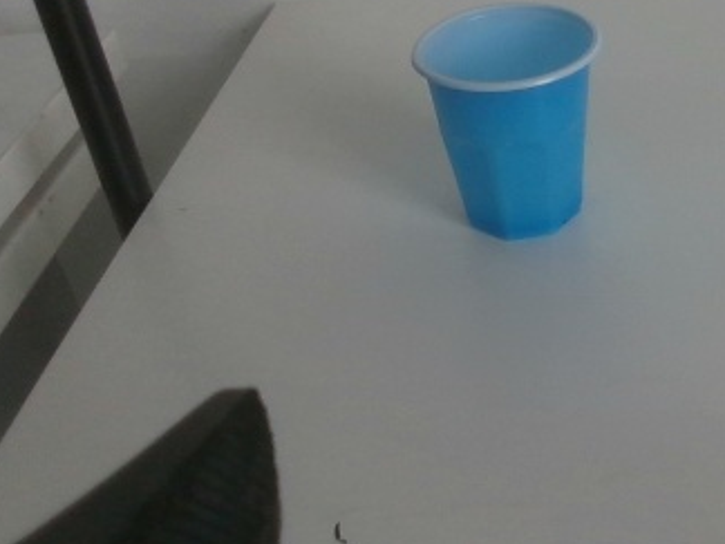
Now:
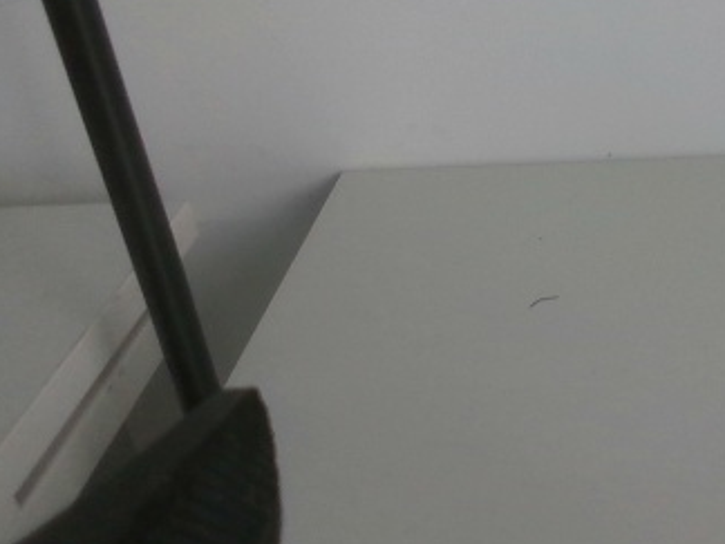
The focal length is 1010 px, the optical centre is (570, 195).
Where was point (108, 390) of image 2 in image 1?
[38, 210]
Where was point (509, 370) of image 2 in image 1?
[450, 169]
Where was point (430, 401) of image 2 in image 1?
[370, 198]
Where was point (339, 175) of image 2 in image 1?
[271, 7]
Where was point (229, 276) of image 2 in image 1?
[164, 117]
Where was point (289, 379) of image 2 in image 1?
[225, 183]
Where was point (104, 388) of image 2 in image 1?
[33, 207]
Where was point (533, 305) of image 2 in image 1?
hidden
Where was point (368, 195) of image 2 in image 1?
[304, 23]
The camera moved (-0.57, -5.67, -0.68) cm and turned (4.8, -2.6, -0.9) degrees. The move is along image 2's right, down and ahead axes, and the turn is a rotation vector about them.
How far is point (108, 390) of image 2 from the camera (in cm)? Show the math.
Same point in image 1: (38, 210)
Lens distortion: small
With the camera's turn undone = (38, 210) rotated by (-4.8, 2.6, 0.9) degrees = (92, 286)
Parallax in y = 286 - 390 = -104 px
Pixels from centre = 286 - 195 = 91 px
Depth = (focal length * move down - pixels from centre * move ahead) / parallax = (1010 * (-5.67) - 91 * (-0.68)) / (-104) = (-5726.7 - (-61.88)) / (-104) = -5664.82 / (-104) = 54.5 cm
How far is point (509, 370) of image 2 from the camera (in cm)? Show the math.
Same point in image 1: (450, 169)
Lens distortion: small
With the camera's turn undone = (450, 169) rotated by (-4.8, 2.6, 0.9) degrees = (496, 252)
Parallax in y = 252 - 370 = -118 px
Pixels from centre = 252 - 195 = 57 px
Depth = (focal length * move down - pixels from centre * move ahead) / parallax = (1010 * (-5.67) - 57 * (-0.68)) / (-118) = (-5726.7 - (-38.76)) / (-118) = -5687.94 / (-118) = 48.2 cm
